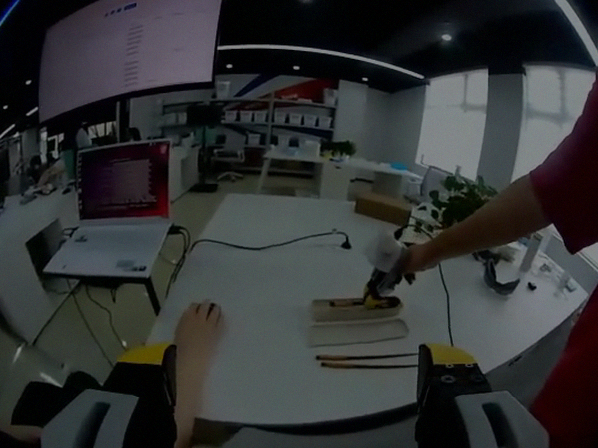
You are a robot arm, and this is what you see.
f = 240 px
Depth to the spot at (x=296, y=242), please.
85 cm.
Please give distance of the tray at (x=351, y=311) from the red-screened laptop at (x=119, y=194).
73 cm.
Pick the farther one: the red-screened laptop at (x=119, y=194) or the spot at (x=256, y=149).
The spot at (x=256, y=149).
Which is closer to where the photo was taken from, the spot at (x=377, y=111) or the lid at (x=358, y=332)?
The lid at (x=358, y=332).
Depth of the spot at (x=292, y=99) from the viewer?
547 cm.
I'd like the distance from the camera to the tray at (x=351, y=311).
52 cm.
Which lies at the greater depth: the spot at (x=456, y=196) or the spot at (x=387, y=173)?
The spot at (x=387, y=173).
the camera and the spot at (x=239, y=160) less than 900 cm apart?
Yes.
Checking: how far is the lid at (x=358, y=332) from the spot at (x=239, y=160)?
494 cm.
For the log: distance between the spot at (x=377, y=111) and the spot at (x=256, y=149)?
336 cm.
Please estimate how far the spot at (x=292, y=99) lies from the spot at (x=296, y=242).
569 cm.
